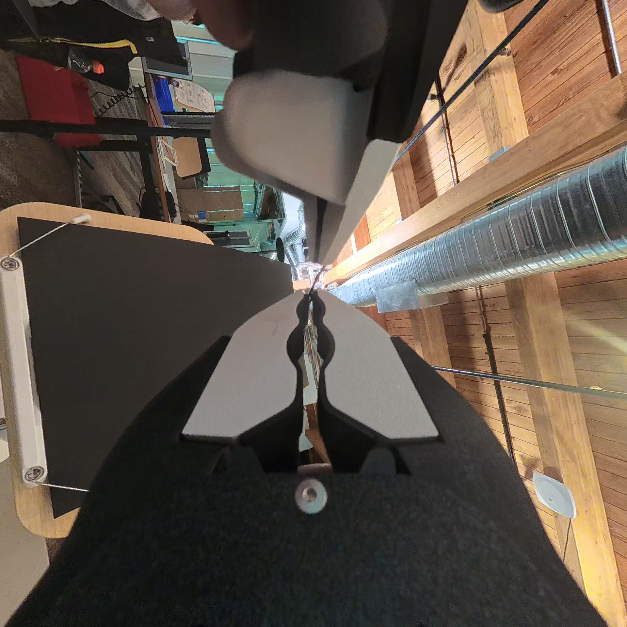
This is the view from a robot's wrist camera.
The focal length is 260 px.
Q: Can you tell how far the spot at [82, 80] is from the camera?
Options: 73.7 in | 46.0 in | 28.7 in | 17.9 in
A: 73.7 in
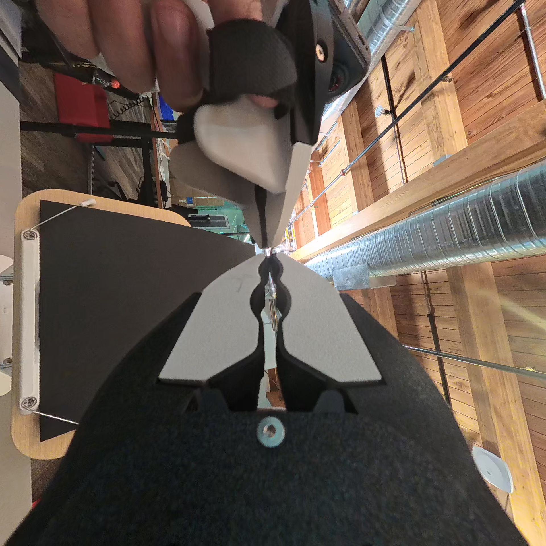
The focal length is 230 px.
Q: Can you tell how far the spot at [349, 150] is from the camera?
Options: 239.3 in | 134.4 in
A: 134.4 in
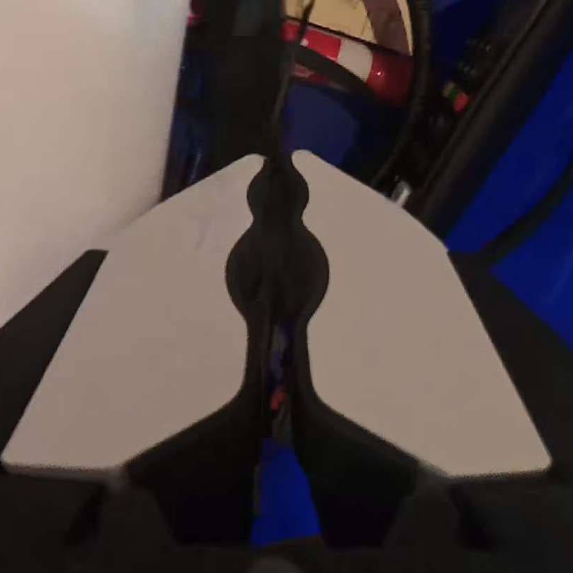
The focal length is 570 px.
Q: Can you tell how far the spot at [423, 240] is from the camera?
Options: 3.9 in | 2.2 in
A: 3.9 in
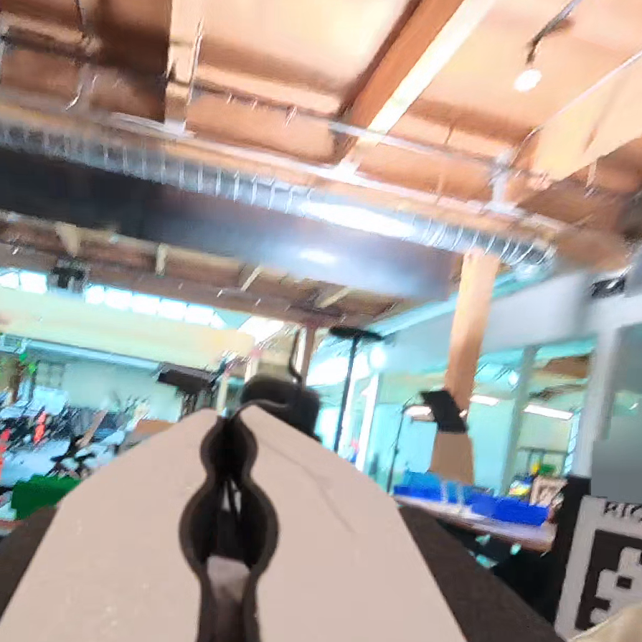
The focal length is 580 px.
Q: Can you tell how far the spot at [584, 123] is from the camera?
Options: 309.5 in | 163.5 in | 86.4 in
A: 163.5 in
